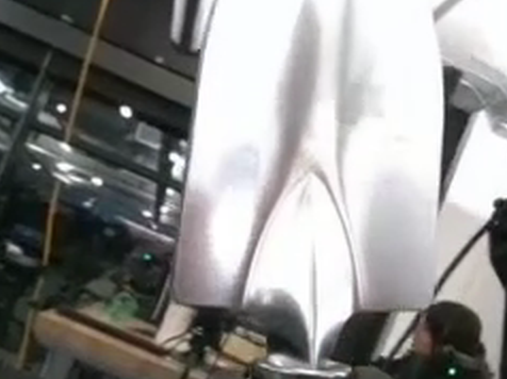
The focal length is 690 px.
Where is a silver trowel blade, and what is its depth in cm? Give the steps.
Position in the image: (305, 250)
Edge pixels: (195, 119), (439, 134)
Apparent size = √((439 - 195)² + (134 - 119)²) = 244 px
Real size ≈ 3.8 cm
Distance = focal length × real size / apparent size = 690 × 3.8 / 244 = 10.7 cm
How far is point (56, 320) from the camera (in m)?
1.748
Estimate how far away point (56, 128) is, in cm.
393.2
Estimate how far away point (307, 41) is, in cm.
10.4
